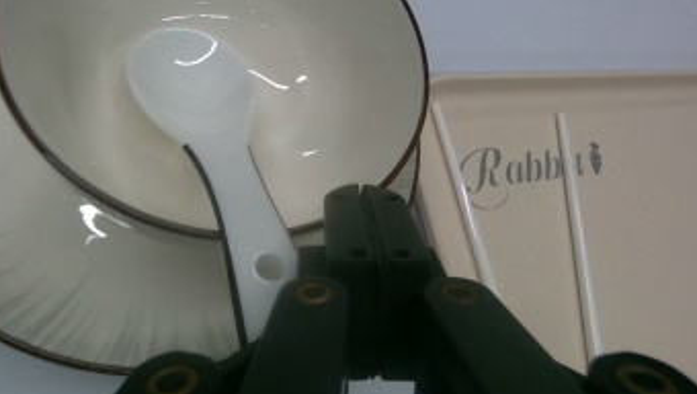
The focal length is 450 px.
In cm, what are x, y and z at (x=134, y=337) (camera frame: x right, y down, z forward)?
(-7.5, 4.9, 15.1)

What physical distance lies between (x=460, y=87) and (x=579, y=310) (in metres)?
0.12

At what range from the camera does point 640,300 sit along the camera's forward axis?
24.1cm

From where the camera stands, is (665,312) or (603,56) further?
(603,56)

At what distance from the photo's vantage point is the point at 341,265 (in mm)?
79

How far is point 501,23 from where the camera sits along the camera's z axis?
10.71 inches

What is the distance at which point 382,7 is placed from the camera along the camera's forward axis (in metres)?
0.15

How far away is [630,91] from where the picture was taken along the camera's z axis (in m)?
0.29

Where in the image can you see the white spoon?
(226,189)

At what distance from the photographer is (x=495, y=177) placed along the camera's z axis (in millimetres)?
230

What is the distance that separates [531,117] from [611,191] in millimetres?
61

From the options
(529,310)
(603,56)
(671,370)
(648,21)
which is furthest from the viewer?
(648,21)

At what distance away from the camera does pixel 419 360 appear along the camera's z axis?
77 millimetres

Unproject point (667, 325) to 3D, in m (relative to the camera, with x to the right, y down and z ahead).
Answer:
(0.166, 0.067, 0.242)

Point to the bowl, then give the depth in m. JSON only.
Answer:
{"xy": [324, 79], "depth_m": 0.174}

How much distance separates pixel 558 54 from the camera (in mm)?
282

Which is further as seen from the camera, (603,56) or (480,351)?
(603,56)

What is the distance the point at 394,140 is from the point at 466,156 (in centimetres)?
9.9

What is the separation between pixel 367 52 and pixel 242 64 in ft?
0.17
